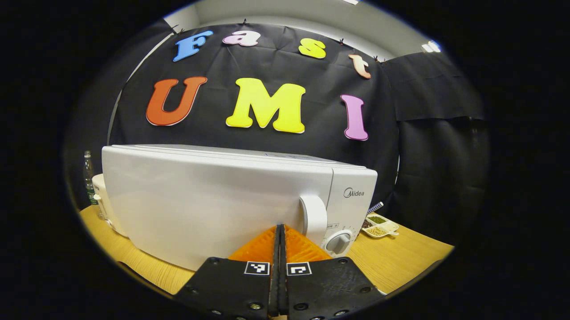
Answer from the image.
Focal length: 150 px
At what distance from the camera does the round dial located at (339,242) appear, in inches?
Depth: 5.4 inches.
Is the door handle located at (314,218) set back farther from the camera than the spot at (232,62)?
no
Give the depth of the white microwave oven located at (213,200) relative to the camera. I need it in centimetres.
About 11.6 centimetres.
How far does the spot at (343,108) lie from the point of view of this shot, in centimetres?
Looks like 61.7 centimetres.
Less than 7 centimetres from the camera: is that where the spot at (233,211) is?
no
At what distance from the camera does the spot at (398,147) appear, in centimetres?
Estimated at 70.5 centimetres.
